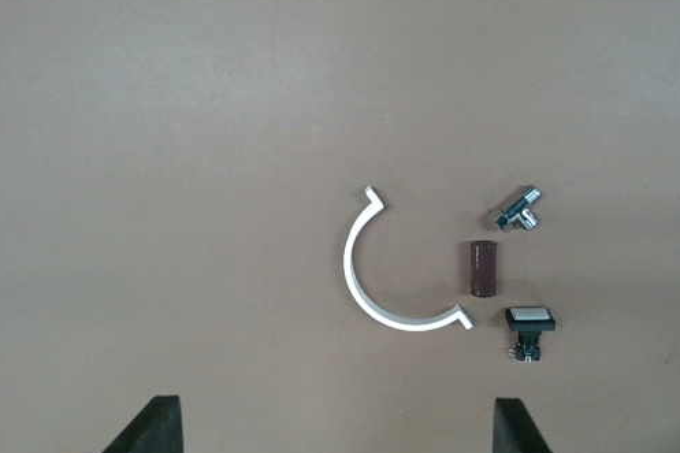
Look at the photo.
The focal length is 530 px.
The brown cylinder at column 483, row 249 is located 17.6 inches from the end effector's fingertips.
